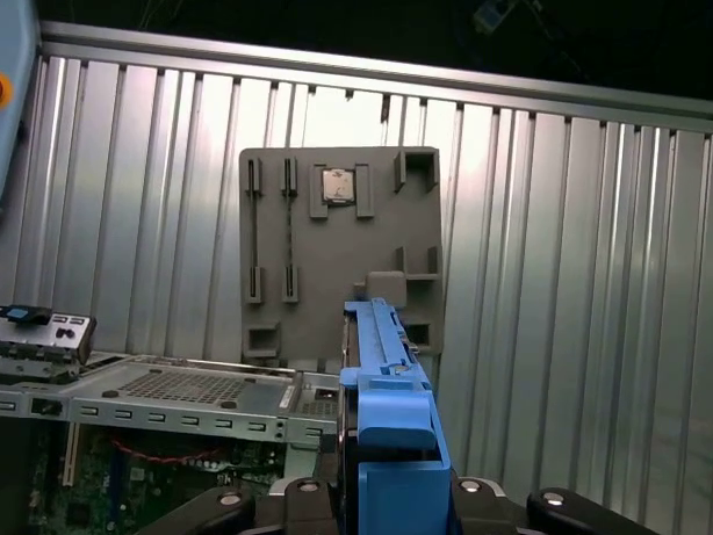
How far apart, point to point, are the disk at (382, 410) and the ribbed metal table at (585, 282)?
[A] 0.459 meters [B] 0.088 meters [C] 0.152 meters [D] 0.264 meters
[A] 0.459 meters
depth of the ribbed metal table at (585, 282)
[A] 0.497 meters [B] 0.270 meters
[A] 0.497 meters
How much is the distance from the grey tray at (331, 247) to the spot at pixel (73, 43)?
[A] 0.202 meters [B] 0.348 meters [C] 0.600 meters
[B] 0.348 meters
